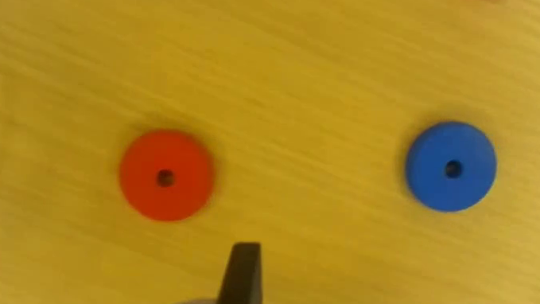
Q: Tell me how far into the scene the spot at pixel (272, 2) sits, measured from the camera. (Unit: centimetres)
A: 23.2 centimetres.
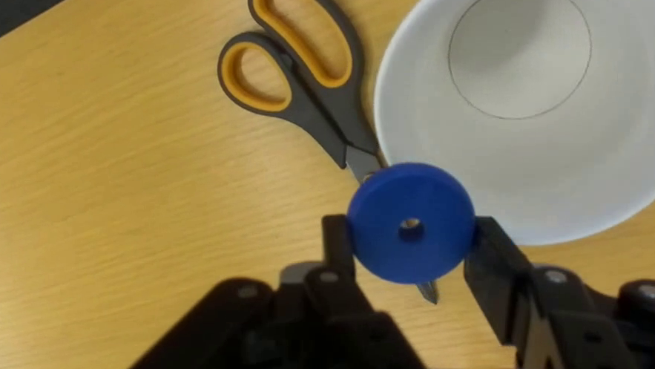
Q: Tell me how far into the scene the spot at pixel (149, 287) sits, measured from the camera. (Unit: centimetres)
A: 37.8 centimetres.
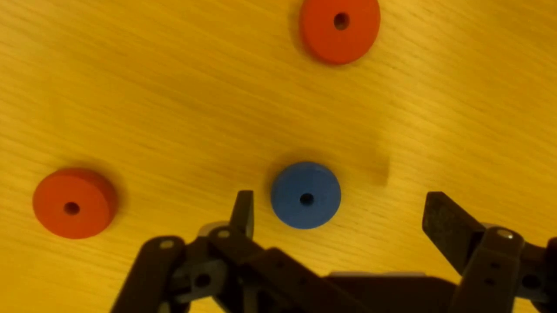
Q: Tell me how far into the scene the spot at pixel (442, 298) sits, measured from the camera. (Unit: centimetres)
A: 8.7 centimetres.
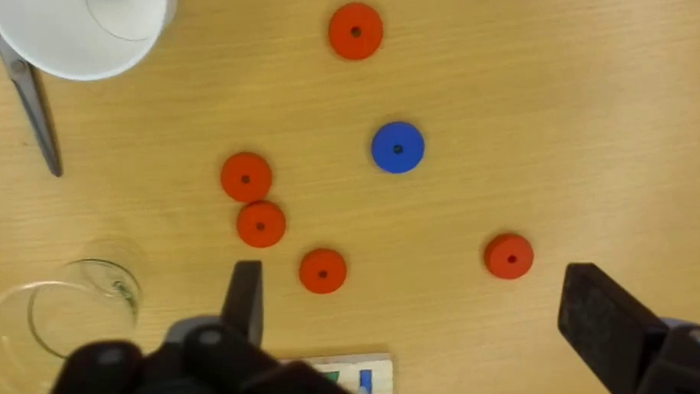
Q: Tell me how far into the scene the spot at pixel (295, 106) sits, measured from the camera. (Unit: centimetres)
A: 40.2 centimetres.
